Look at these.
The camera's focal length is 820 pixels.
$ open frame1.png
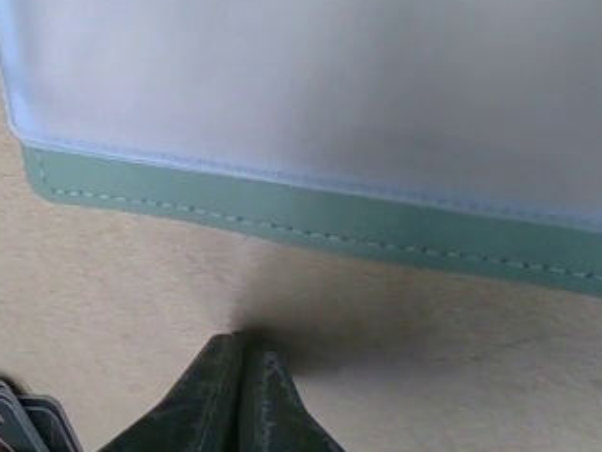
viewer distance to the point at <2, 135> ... 14.4 centimeters
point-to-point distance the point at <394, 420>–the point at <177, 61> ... 7.5 centimeters
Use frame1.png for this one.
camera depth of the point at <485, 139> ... 10.9 centimeters
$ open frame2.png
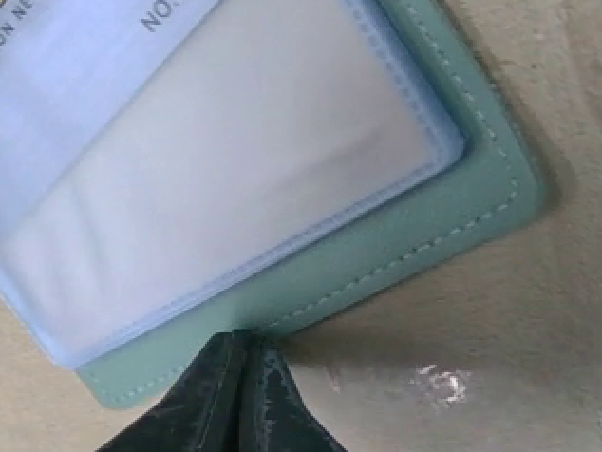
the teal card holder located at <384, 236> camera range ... 13.3 centimeters
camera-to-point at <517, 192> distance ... 12.3 centimeters
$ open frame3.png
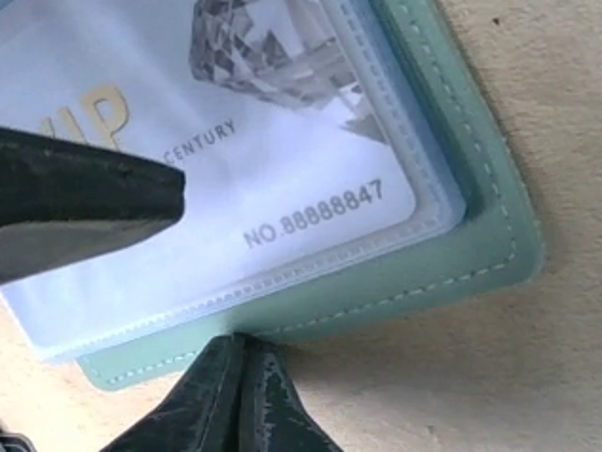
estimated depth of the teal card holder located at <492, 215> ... 11.5 centimeters
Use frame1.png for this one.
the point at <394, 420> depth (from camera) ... 14.8 centimeters
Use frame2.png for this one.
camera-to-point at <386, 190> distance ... 12.8 centimeters
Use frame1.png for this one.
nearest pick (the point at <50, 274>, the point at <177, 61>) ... the point at <177, 61>
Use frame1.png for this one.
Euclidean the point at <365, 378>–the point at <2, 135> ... 7.8 centimeters
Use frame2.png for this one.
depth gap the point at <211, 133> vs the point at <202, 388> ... 2.0 centimeters
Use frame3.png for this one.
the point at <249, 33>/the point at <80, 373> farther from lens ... the point at <80, 373>
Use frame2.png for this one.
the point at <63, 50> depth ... 12.9 centimeters
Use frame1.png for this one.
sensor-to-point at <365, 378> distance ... 14.5 centimeters
